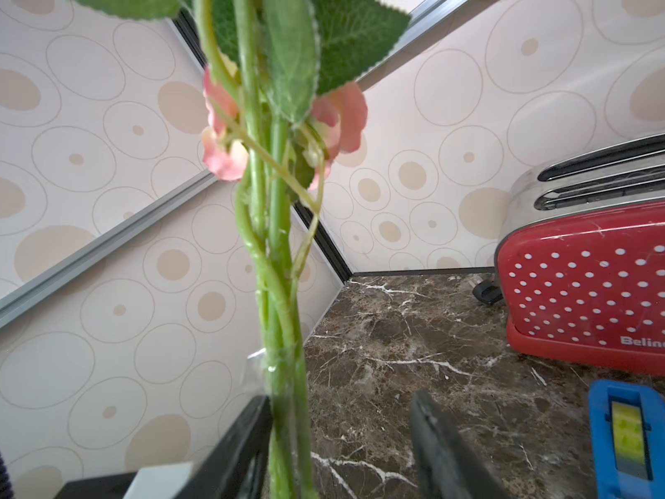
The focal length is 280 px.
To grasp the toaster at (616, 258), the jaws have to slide right.
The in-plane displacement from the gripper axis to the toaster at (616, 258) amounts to 254 millimetres to the right and 36 millimetres down.
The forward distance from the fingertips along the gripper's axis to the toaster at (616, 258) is 166 millimetres.
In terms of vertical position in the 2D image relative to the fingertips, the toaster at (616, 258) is further up.
